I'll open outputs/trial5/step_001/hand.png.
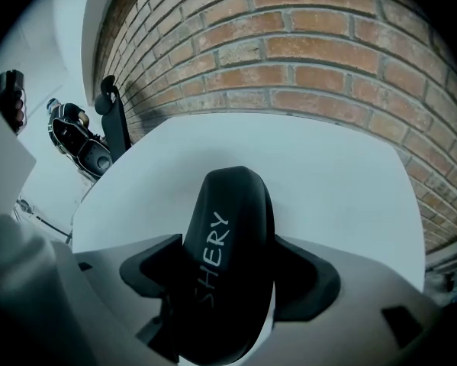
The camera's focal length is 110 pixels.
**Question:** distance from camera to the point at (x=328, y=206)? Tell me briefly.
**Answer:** I'd estimate 12.1 centimetres.

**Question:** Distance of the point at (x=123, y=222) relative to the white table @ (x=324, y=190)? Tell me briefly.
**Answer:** My estimate is 34.6 centimetres.

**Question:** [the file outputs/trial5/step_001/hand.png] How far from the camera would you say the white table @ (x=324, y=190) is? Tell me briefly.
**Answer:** 13.4 centimetres or so.

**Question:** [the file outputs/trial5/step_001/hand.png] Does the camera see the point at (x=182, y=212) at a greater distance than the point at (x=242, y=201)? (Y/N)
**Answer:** Y

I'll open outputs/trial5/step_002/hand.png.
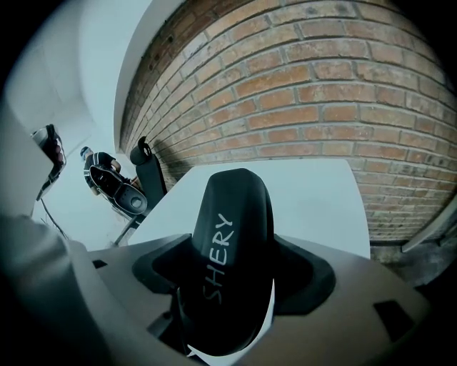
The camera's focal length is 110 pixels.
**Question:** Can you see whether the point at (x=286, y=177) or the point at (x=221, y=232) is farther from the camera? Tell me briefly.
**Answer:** the point at (x=286, y=177)

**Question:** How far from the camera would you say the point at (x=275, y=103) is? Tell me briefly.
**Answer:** 27.1 centimetres.

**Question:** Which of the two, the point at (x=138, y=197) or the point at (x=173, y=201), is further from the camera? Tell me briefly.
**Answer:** The point at (x=138, y=197) is further away.

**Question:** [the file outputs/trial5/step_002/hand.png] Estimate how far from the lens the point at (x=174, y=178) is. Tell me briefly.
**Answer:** It's about 111.8 centimetres away.

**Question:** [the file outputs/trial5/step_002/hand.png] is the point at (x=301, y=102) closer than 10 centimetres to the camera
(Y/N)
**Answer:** N

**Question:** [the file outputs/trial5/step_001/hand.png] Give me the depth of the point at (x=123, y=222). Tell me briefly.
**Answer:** The depth is 17.1 centimetres.

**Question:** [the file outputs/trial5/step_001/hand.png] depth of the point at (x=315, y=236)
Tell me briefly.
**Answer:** It's about 10.7 centimetres away.

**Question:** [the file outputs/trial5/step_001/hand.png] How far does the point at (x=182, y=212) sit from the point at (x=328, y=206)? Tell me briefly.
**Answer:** Close to 20.1 centimetres.

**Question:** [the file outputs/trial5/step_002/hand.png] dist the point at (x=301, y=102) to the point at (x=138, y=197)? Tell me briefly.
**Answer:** Best guess: 181.4 centimetres.

